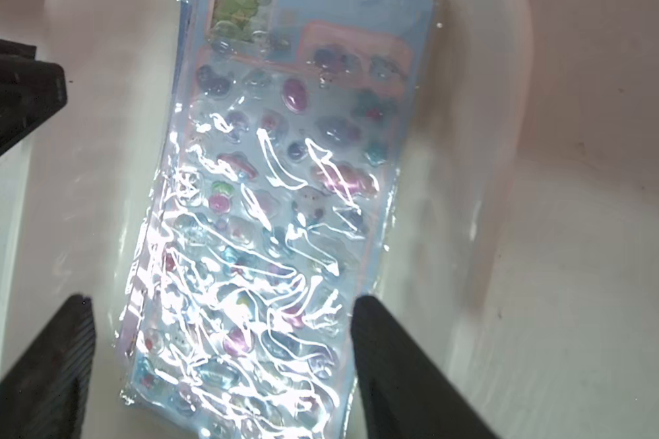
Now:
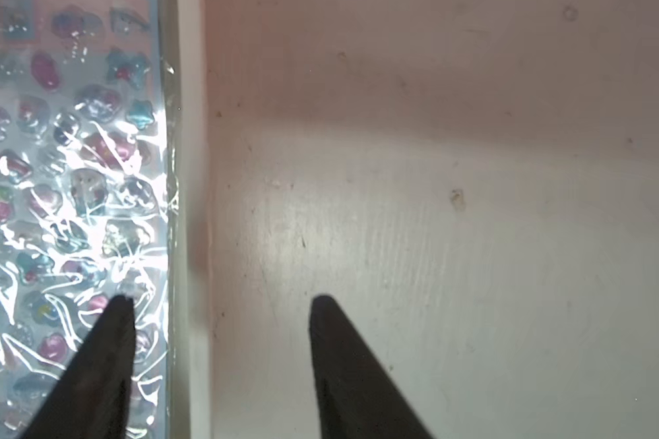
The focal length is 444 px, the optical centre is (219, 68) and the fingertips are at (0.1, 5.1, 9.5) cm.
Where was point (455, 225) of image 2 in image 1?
out of view
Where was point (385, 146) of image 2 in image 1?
[612, 243]
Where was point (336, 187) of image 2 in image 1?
[546, 269]
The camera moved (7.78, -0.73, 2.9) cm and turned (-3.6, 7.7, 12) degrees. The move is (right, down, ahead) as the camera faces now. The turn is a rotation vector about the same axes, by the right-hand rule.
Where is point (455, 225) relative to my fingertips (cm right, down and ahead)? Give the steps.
Match in image 1: out of view, so can't triangulate
Depth by eye: about 16.7 cm
Right of the camera: about 8.9 cm
Down from the camera: about 5.5 cm
From the fingertips = (right, down, depth) - fingertips = (8.9, 5.5, 16.7) - (0.1, 5.1, 9.5) = (8.8, 0.4, 7.2) cm
Between the fingers? no
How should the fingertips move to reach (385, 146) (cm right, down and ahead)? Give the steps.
Match in image 1: (612, 243)
Lens distortion: small
Corrected for the turn = (612, 243) rotated by (3.6, -7.7, -12) degrees = (532, 127)
Shift in x = 532 - 385 = 147 px
Pixels from centre = 532 - 219 = 313 px
Depth = (focal length * move right - pixels from centre * move ahead) / shift = (444 * 7.78 - 313 * 2.9) / 147 = (3454.32 - 907.7) / 147 = 2546.62 / 147 = 17.3 cm
Right of the camera: about 6.5 cm
Down from the camera: about 2.8 cm
From the fingertips = (right, down, depth) - fingertips = (6.5, 2.8, 17.3) - (0.1, 5.1, 9.5) = (6.4, -2.3, 7.8) cm
Between the fingers? no
